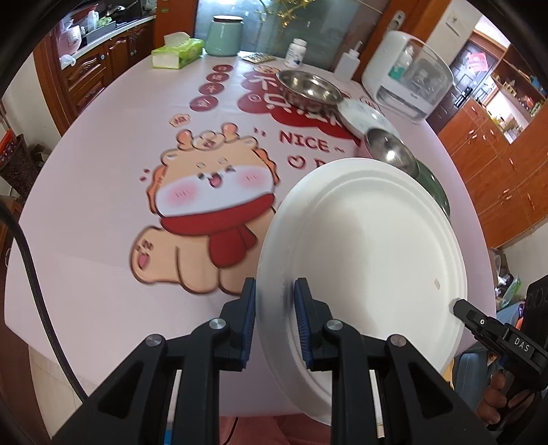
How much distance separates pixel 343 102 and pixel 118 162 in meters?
0.489

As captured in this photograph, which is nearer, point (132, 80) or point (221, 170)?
point (221, 170)

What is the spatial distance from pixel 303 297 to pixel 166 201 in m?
0.216

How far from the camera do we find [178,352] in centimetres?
6.7

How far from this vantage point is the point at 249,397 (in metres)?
0.172

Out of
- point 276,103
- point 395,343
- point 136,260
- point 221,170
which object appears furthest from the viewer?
point 276,103

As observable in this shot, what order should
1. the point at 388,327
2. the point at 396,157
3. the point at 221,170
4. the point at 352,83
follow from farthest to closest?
the point at 352,83 → the point at 396,157 → the point at 221,170 → the point at 388,327

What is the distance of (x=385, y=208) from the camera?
0.558 ft

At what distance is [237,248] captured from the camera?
23.7 cm

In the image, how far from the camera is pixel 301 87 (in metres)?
0.406

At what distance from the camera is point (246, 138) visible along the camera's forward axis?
0.314 meters

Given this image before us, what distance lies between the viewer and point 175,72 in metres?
0.381

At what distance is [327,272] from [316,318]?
0.067 m

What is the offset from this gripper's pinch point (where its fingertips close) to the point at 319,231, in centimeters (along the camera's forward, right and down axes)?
(1.7, 3.3, -3.5)

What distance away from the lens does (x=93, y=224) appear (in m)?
0.200

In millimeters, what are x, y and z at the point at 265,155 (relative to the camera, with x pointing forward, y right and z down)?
(308, -10, -117)

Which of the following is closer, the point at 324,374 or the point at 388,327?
the point at 324,374

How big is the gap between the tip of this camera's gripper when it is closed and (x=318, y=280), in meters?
0.034

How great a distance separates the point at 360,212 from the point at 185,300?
0.189m

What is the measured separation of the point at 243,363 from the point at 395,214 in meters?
0.176

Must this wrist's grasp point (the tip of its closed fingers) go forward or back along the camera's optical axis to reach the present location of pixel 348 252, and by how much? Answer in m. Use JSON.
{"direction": "forward", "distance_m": 0.026}

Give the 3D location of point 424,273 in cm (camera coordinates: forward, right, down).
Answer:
(16.7, 15.0, 4.1)

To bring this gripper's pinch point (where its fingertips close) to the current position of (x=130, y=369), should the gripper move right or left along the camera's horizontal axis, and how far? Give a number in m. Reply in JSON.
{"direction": "left", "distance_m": 0.050}

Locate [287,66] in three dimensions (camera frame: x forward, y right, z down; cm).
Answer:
(50.7, 4.6, -51.6)

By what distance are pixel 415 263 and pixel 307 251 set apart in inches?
4.68

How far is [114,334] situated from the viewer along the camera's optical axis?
160 mm

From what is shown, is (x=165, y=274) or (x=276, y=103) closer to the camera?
(x=165, y=274)
